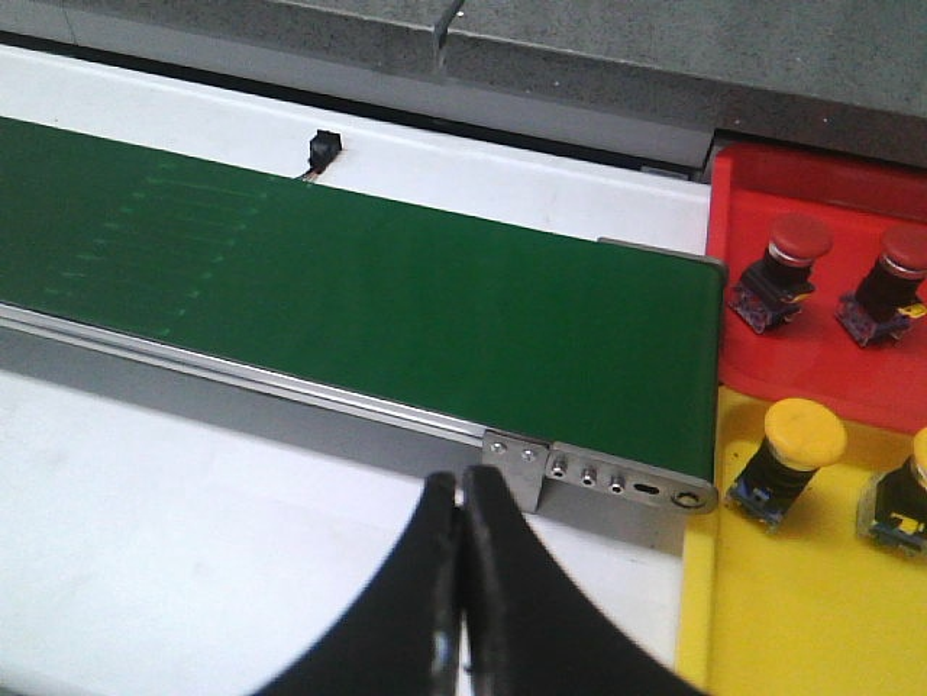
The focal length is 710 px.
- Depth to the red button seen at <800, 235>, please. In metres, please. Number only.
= 0.432
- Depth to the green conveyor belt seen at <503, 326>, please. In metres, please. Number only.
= 0.391
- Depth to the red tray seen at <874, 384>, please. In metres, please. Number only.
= 0.453
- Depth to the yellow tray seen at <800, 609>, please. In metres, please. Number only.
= 0.362
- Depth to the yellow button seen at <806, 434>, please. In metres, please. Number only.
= 0.343
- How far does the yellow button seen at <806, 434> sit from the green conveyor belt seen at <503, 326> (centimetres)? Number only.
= 15.8
